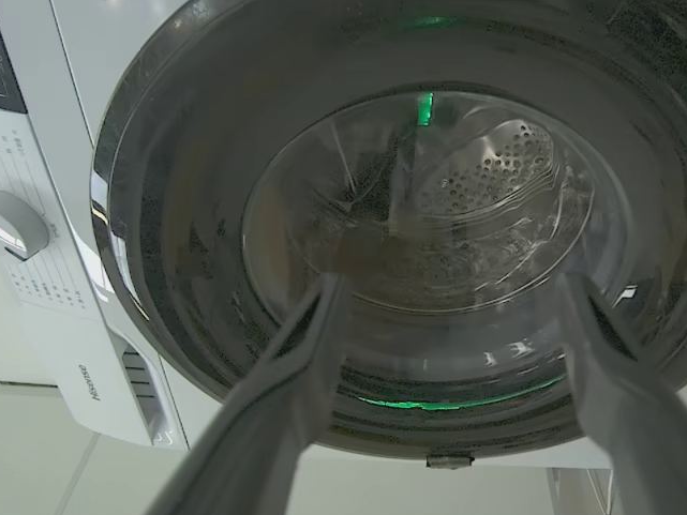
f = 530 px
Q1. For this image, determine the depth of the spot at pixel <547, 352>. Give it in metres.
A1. 0.470 m.

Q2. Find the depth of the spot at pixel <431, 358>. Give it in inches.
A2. 20.7 in.

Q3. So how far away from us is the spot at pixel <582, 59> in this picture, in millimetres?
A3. 270 mm.

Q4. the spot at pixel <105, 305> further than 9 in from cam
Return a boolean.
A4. True

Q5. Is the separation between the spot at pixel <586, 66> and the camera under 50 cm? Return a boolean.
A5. True

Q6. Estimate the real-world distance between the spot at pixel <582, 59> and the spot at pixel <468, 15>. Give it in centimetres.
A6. 6.7 cm.

